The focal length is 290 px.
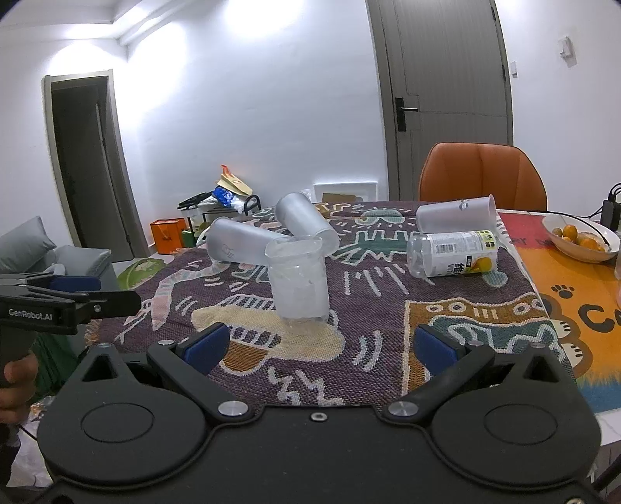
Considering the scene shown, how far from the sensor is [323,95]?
1.723 m

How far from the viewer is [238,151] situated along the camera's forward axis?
6.818 feet

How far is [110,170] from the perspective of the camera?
2.268 m

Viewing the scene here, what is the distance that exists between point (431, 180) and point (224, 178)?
169.4 cm

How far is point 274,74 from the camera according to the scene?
1.731 meters

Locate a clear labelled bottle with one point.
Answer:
(452, 254)

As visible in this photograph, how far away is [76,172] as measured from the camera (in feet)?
7.293

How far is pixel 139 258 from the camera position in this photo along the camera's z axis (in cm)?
269.6

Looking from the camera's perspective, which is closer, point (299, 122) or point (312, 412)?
point (312, 412)

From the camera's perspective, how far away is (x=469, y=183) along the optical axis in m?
0.867

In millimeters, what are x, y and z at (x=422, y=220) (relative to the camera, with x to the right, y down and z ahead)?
(198, -68, 524)

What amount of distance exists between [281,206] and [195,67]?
83.00 inches

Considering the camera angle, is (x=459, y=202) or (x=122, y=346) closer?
(x=122, y=346)

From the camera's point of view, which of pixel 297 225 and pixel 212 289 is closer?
pixel 212 289

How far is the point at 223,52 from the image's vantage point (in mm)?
1729

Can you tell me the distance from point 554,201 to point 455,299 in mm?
1200

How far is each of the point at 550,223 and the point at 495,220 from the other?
0.167 metres

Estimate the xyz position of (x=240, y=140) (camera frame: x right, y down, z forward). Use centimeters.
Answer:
(-59.3, -88.2, 202.9)
